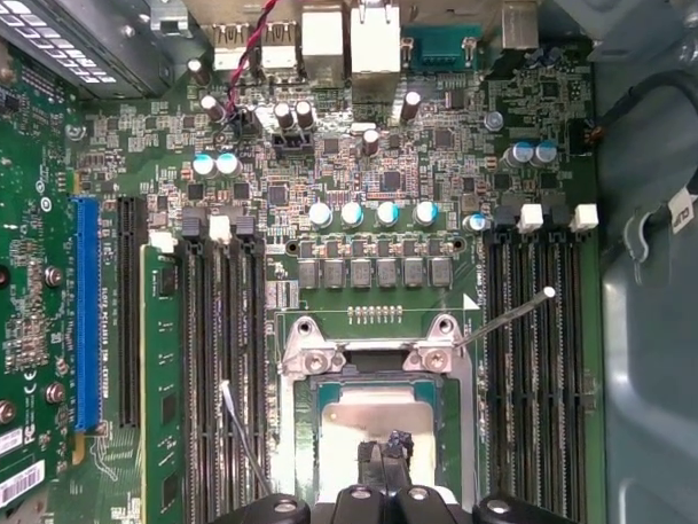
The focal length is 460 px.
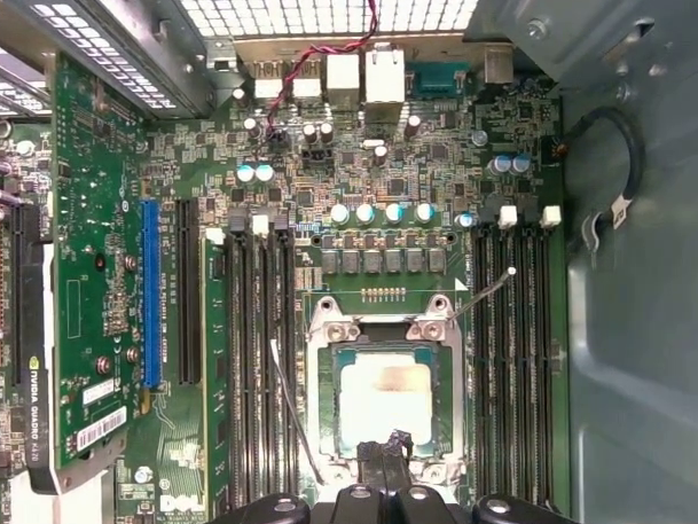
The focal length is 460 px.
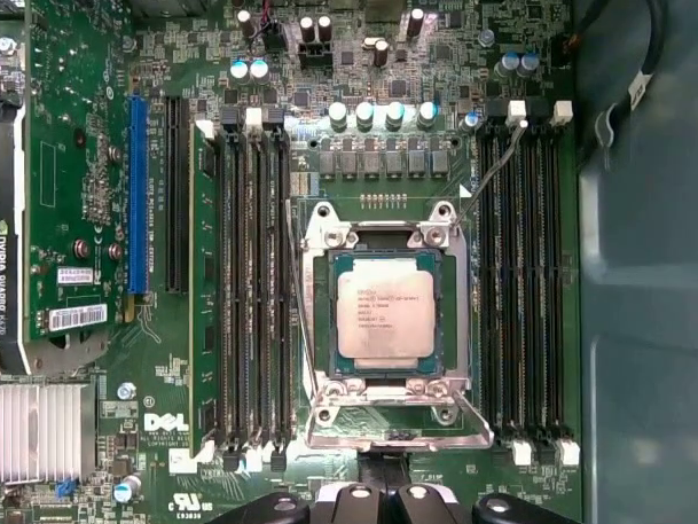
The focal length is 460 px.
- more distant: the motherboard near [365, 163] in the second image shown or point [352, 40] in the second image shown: The motherboard near [365, 163] in the second image shown.
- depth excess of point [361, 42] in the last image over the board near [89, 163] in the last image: 4.3 cm.
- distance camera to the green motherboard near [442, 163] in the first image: 18.4 cm.
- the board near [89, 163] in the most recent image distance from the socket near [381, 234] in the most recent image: 12.3 cm.
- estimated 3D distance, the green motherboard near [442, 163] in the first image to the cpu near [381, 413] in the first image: 10.2 cm.
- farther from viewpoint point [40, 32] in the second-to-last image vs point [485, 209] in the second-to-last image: Point [485, 209] in the second-to-last image.
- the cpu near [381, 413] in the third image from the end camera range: 17.2 cm.
